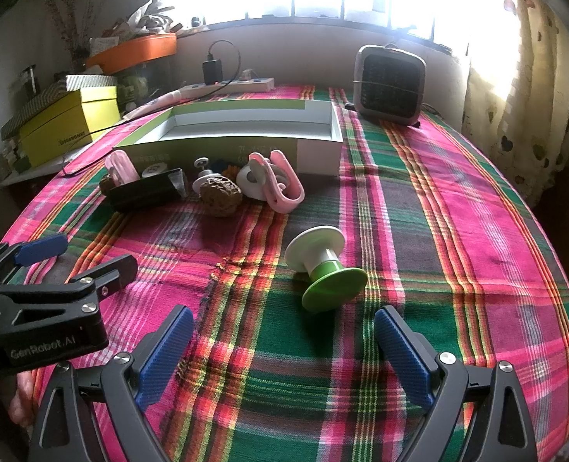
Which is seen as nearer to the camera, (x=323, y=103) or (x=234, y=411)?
(x=234, y=411)

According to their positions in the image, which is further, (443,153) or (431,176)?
(443,153)

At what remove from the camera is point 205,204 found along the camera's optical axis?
0.165 meters

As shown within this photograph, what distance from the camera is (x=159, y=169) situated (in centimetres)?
19.4

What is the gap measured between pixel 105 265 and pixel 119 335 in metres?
0.041

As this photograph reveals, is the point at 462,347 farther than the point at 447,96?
No

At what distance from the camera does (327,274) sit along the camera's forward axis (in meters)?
0.099

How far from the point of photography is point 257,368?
96 millimetres

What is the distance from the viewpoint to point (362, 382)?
0.089 m

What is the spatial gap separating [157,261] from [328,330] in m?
0.115

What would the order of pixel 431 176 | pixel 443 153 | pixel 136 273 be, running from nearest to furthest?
pixel 136 273, pixel 431 176, pixel 443 153

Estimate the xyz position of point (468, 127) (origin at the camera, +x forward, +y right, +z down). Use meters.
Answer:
(0.547, 0.598, -0.346)

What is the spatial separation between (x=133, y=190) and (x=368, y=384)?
0.673 ft

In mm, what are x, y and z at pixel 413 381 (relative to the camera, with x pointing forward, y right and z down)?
(63, 46, 52)

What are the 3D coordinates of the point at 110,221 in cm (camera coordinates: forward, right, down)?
(17.2, -15.6, -1.1)

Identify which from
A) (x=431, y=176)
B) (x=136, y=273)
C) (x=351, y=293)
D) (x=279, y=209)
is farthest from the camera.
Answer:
(x=431, y=176)

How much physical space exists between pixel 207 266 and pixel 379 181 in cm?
16.8

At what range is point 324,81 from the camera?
59.3 centimetres

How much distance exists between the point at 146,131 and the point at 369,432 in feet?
1.198

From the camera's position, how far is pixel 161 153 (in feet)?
0.679

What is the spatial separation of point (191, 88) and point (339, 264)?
2.025 feet

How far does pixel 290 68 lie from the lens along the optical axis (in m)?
0.580

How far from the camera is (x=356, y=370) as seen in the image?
94mm
